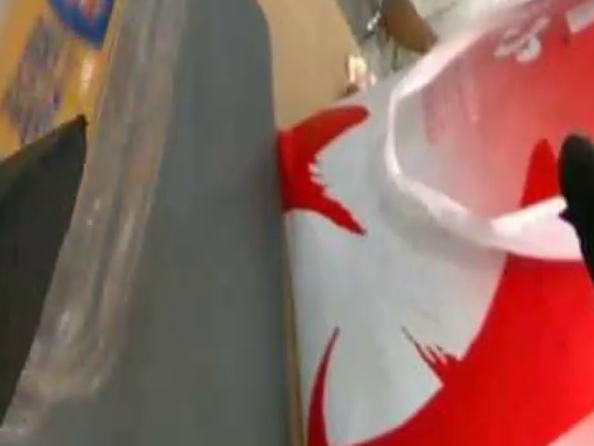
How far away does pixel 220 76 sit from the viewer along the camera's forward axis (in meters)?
0.42

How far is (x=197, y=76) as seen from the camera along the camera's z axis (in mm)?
392

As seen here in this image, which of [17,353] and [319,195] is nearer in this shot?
[17,353]

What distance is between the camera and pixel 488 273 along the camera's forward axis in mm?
313

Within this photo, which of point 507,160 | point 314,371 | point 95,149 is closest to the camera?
point 95,149

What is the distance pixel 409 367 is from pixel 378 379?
20 mm

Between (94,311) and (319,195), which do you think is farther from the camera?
(319,195)

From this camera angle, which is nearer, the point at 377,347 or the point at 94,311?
the point at 94,311

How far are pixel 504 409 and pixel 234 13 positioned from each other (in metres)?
0.30

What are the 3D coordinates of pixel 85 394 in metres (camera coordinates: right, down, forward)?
(-0.081, 0.049, 0.238)

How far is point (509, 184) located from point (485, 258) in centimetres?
3.1

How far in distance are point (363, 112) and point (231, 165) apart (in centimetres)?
10.1

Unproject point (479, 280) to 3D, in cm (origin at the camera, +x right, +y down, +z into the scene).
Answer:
(9.1, 2.1, 31.6)

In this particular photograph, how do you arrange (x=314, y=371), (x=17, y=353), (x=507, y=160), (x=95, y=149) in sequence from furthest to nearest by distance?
(x=314, y=371) → (x=507, y=160) → (x=95, y=149) → (x=17, y=353)

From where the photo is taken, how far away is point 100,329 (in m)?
0.25

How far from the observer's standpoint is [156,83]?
0.34m

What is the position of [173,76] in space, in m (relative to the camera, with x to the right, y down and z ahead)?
(-0.074, -0.066, 0.363)

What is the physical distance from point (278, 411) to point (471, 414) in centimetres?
11.7

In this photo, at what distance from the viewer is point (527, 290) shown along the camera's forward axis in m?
0.30

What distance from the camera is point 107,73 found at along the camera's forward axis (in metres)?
0.30

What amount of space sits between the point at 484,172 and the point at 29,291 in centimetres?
27.0

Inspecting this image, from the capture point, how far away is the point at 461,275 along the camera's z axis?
0.33m

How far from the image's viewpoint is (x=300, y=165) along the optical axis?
45.9cm
